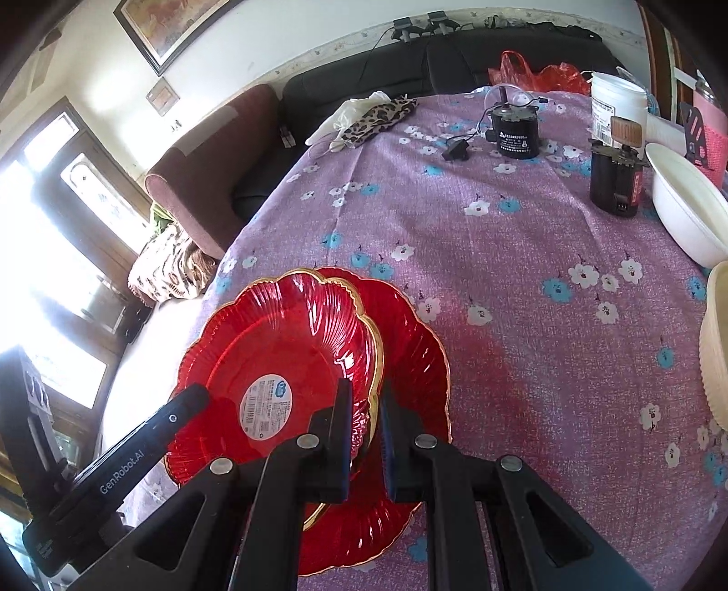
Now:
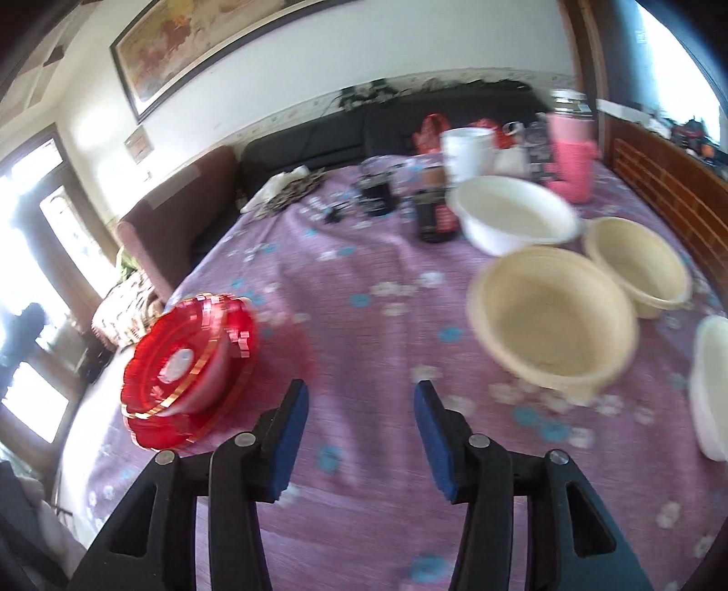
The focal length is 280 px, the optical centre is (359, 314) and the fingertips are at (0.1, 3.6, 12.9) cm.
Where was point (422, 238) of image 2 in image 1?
[608, 207]
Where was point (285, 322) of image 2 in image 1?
[448, 317]
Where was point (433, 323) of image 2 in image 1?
[647, 339]
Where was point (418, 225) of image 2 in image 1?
[594, 186]
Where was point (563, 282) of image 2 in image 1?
out of view
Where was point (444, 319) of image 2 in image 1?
[656, 335]
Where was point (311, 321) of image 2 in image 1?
[495, 322]
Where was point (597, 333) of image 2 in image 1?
out of view
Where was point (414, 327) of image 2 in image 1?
[631, 343]
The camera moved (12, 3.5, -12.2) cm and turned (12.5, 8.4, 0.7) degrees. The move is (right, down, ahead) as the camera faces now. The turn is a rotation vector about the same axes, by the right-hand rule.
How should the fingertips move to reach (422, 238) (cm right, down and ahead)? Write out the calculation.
Same point in image 1: (608, 207)
Lens distortion: too large to triangulate
Depth by eye ≈ 34.0 cm
Right of the camera ≈ 8.0 cm
Down from the camera ≈ -9.6 cm
From the fingertips = (right, down, depth) - fingertips = (8.0, -9.6, 34.0) - (0.1, 3.6, 12.9) = (7.9, -13.2, 21.1) cm
Between the fingers? no
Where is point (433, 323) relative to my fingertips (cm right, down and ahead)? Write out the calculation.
Same point in image 1: (647, 339)
Lens distortion: too large to triangulate
Depth by eye ≈ 26.0 cm
Right of the camera ≈ 7.1 cm
Down from the camera ≈ 0.9 cm
From the fingertips = (right, down, depth) - fingertips = (7.1, 0.9, 26.0) - (0.1, 3.6, 12.9) = (7.0, -2.7, 13.1) cm
Between the fingers? no
